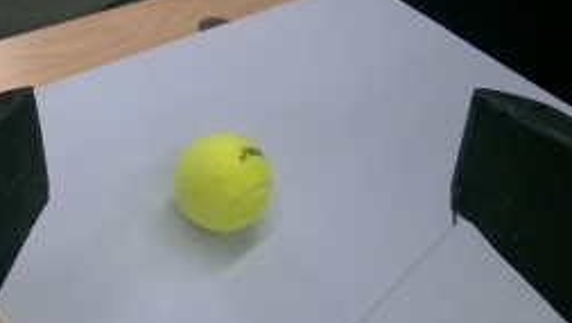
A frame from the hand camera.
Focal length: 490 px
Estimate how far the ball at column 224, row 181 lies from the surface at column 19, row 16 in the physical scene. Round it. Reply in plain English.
Roughly 1.46 m.
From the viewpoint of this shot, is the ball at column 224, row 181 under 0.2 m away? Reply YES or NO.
NO.
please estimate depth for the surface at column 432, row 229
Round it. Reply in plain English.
Depth: 0.41 m.
